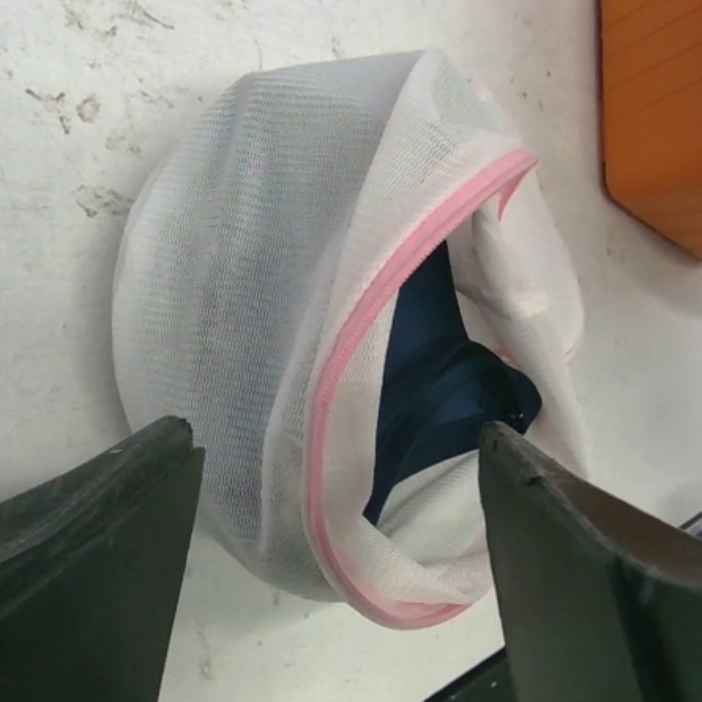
Q: Would nudging the blue bra at pixel (451, 390) a little to the right in the camera's view make the gap between the blue bra at pixel (451, 390) and the gripper larger or smaller?
A: Larger.
Q: Which direction in the picture, left or right, would the blue bra at pixel (451, 390) travel if it were pushed directly toward the gripper?
A: Left.
